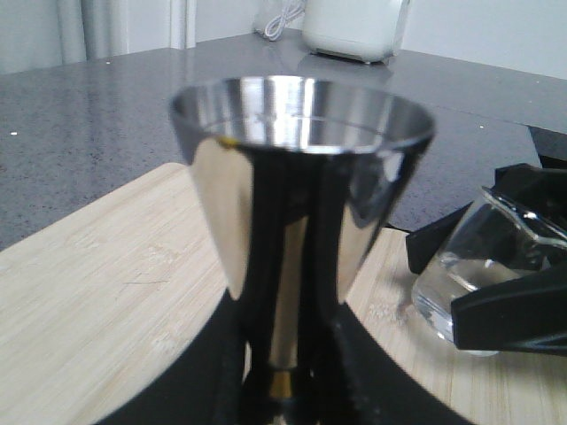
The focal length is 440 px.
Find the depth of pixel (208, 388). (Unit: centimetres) 6.3
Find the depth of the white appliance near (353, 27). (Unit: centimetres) 88.3
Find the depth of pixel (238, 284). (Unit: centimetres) 7.8
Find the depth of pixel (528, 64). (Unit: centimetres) 108.1
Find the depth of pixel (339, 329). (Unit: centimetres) 8.3
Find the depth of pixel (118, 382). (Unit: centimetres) 16.6
